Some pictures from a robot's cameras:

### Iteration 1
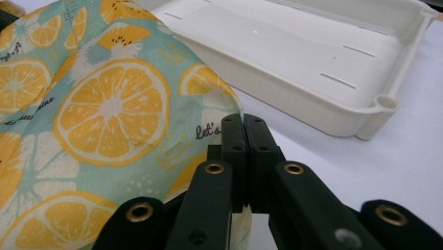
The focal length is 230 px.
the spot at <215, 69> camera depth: 22.0 cm

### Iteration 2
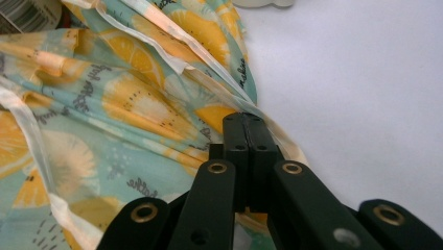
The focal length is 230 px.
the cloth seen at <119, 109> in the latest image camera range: 9.8 cm
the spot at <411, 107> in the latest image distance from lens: 11.3 cm

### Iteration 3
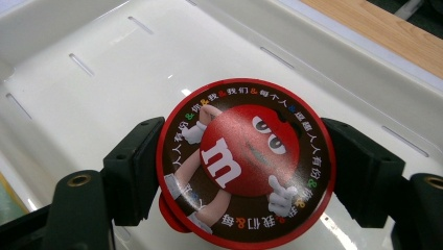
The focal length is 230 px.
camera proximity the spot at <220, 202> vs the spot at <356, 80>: the spot at <220, 202>

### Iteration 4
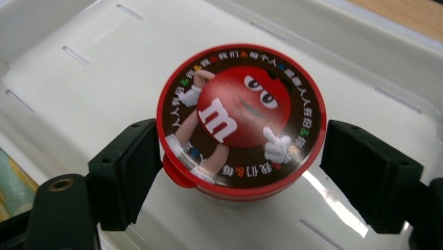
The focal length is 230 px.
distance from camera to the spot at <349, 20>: 15.8 cm
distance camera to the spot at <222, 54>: 9.2 cm

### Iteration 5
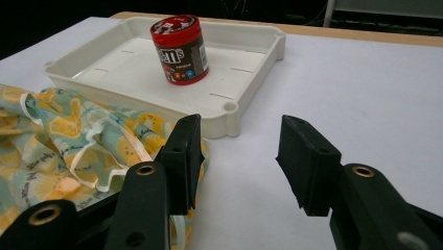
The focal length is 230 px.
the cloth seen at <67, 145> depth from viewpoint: 18.5 cm
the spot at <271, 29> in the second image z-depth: 14.2 cm
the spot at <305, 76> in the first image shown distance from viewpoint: 22.9 cm
